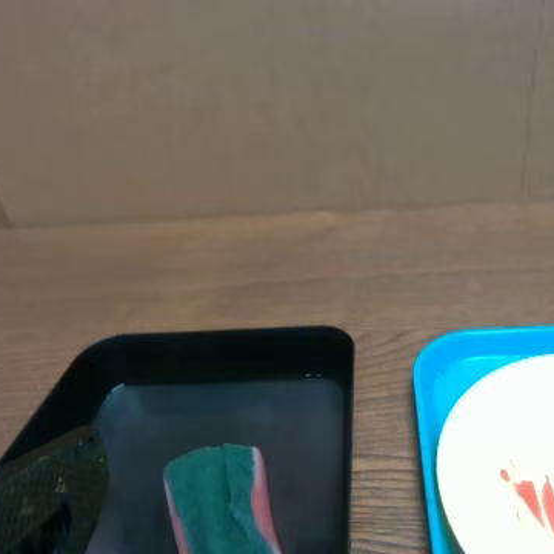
For pointing at the sponge at column 216, row 476, the required shift in the wrist image is down.
To reach the sponge at column 216, row 476, the hand has to go left.
Distance from the fingertips to the rimmed plate at column 534, row 414: 23.8 cm.
